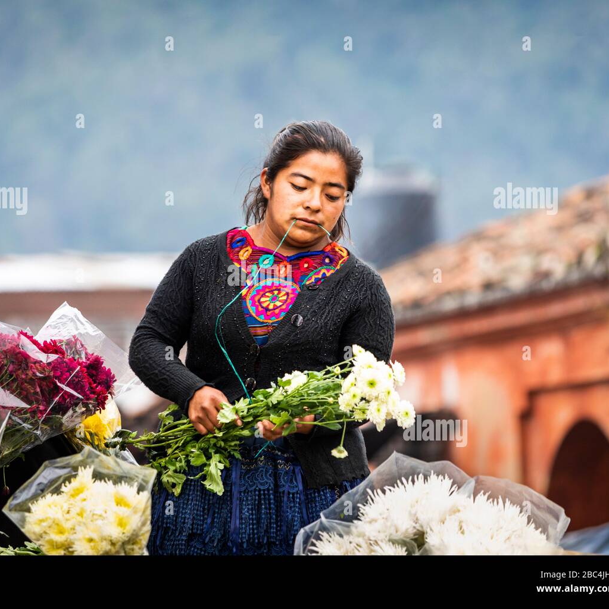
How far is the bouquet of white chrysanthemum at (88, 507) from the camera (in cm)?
370.3
